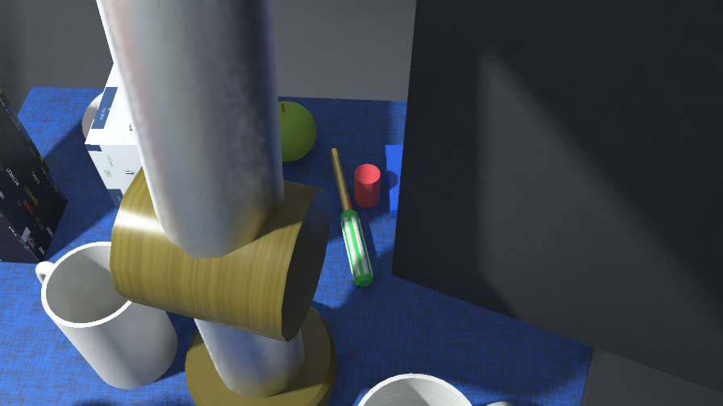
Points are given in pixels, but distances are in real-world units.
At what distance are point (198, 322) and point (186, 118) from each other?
0.585ft

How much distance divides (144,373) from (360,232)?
0.217m

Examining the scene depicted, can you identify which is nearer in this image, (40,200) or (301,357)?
(301,357)

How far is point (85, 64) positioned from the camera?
187.2 centimetres

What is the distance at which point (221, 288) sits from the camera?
32.5 centimetres

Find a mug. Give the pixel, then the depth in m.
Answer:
[114,339], 0.443 m

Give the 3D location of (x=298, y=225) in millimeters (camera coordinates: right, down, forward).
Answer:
(-32, 12, 323)

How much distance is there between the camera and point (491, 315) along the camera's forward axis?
21.70 inches

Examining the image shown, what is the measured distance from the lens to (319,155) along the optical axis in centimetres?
65.8

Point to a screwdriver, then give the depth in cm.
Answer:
(352, 229), 58.3 cm

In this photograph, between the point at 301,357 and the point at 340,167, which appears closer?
the point at 301,357

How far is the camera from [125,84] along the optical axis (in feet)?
0.853

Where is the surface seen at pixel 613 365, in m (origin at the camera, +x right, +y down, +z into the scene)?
(0.203, 0.131, 0.514)

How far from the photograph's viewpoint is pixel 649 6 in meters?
0.242

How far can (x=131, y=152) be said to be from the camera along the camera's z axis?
0.413 metres

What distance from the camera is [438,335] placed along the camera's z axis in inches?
21.23

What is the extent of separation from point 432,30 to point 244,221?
126 mm

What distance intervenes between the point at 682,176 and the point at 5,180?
1.597 ft

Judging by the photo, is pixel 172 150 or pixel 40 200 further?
pixel 40 200

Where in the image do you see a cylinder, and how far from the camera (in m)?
(366, 185), 0.591 m
